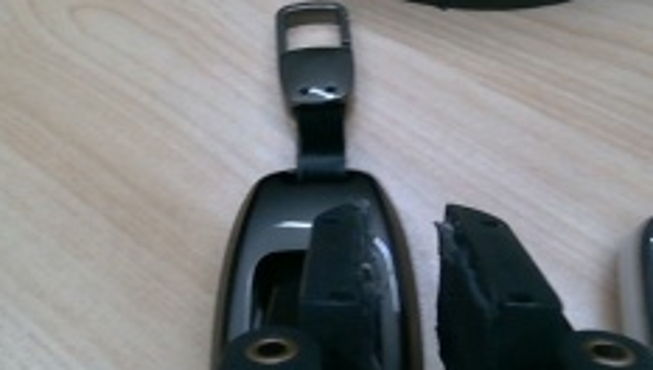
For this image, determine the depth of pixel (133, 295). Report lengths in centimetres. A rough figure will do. Close to 14 centimetres.
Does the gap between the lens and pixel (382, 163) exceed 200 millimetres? No.
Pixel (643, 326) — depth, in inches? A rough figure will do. Pixel (643, 326) sits about 5 inches away.
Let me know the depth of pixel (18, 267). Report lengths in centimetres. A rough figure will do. I'd estimate 15 centimetres.
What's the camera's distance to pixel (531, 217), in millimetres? 147 millimetres or so.
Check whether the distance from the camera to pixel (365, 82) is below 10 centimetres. No.
